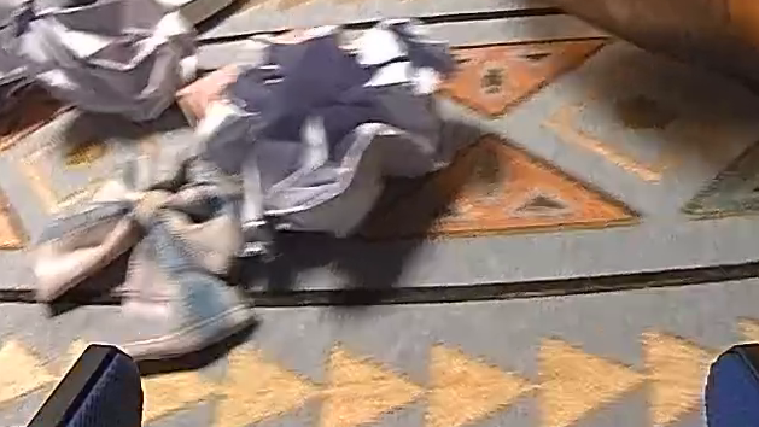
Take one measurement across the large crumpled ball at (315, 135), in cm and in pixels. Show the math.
True span ≈ 6.9 cm
Endpoints: (200, 159), (442, 110)
Span in the image = √((442 - 200)² + (159 - 110)²) = 247 px
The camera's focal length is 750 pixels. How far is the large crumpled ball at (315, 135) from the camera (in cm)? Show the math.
Distance from the camera = focal length · true span / span in the image = 750 · 6.9 / 247 = 21.0 cm
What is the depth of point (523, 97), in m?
0.25
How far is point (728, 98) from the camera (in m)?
0.24
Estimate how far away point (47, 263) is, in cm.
21.1
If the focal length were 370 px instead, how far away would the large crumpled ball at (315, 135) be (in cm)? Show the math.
Distance from the camera = focal length · true span / span in the image = 370 · 6.9 / 247 = 10.3 cm
